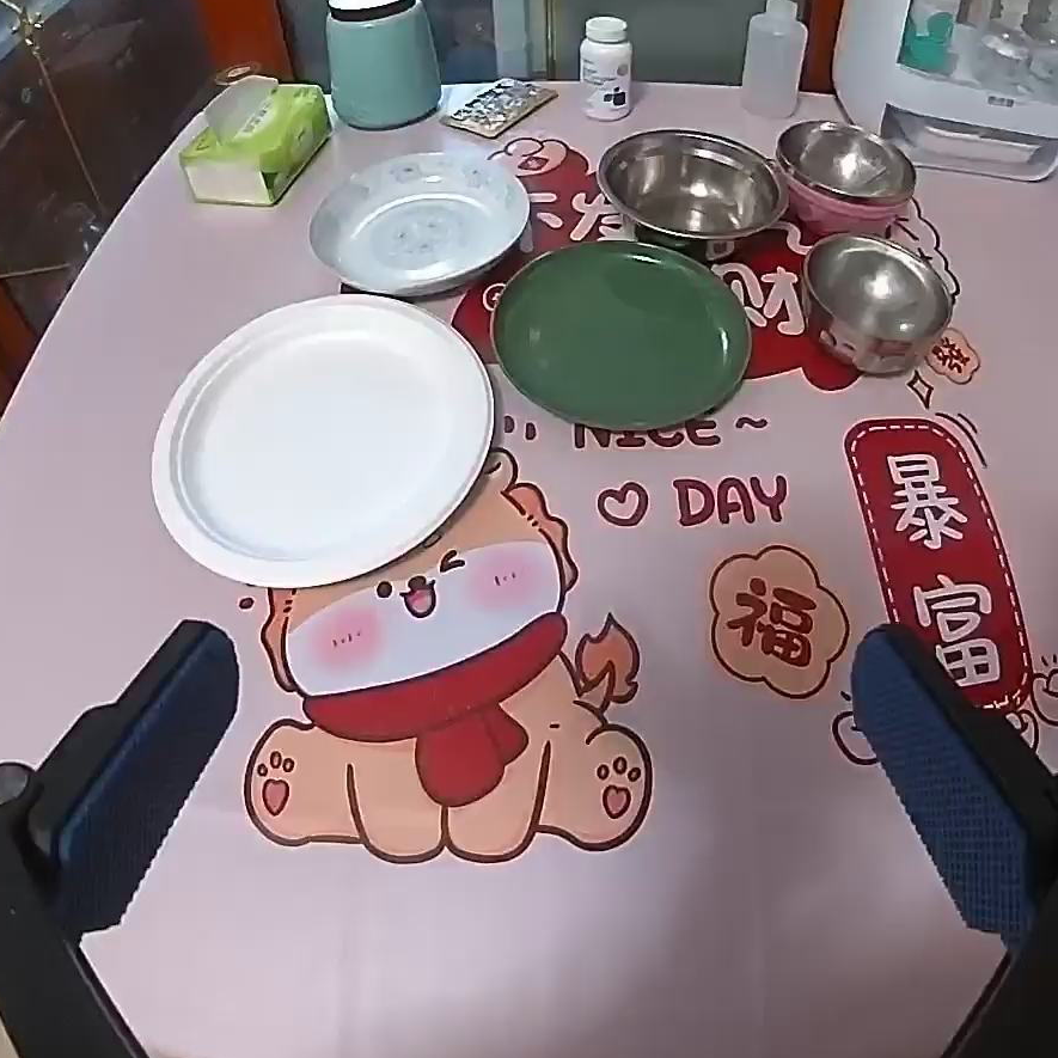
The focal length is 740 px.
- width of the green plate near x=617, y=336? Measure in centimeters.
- The green plate near x=617, y=336 has a width of 17.6 cm.
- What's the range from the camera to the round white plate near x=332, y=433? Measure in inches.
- The distance between the lens and the round white plate near x=332, y=433 is 18.4 in.
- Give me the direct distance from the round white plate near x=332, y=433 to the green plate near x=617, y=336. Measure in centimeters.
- The distance from the round white plate near x=332, y=433 to the green plate near x=617, y=336 is 20.4 cm.
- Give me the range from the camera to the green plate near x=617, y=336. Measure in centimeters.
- From the lens, the green plate near x=617, y=336 is about 50.7 cm away.
